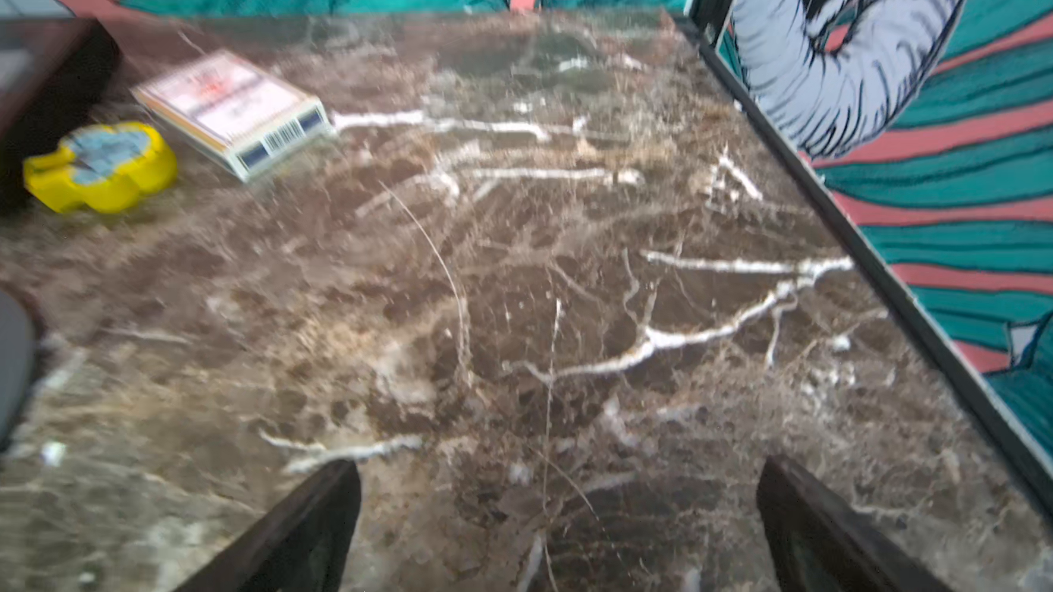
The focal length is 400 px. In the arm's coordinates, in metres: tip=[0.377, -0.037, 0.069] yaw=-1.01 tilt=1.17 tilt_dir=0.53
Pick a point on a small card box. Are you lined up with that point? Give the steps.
Small card box: at (234, 113)
Where the gripper would land if it went straight down: (540, 523)
Error right in the picture ~ -0.184 m
Error up in the picture ~ 0.181 m
Picture right, in the arm's axes = (cos(yaw), sin(yaw)) = (cos(-1.01), sin(-1.01)) = (0.532, -0.847)
Picture up, in the arm's axes = (-sin(yaw), cos(yaw)) = (0.847, 0.532)
Move = error right * picture right + error up * picture up = -0.184 * (0.532, -0.847) + 0.181 * (0.847, 0.532) = (0.055, 0.252) m
Goal = tip + move = (0.377, -0.037) + (0.055, 0.252) = (0.432, 0.215) m
Length of the move = sqrt(0.055**2 + 0.252**2) = 0.258 m
Lined up (within 0.02 m)? 0.258 >= 0.02, so no
